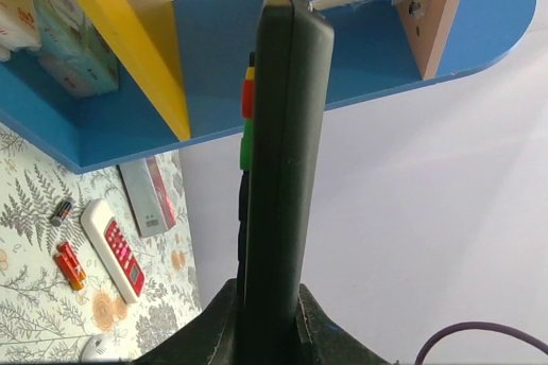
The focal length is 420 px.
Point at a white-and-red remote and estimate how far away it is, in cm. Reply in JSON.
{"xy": [100, 224], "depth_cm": 47.3}
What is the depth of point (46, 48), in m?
0.40
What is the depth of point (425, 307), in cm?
80.8
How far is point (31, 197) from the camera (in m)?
0.39
